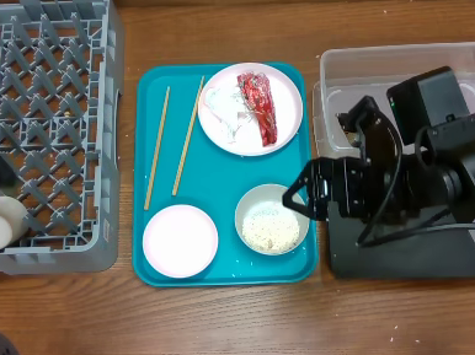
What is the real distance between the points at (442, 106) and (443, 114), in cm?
0.8
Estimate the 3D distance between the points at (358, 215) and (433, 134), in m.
0.121
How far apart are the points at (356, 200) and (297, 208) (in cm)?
7.3
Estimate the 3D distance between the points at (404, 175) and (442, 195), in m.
0.093
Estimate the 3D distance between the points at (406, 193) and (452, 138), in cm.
7.7
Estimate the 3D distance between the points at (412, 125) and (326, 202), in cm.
11.8
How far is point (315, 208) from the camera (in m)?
0.589
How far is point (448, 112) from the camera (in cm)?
50.5
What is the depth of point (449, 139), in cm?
50.5
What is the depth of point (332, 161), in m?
0.602
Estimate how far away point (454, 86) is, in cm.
50.6
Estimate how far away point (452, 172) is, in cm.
45.7
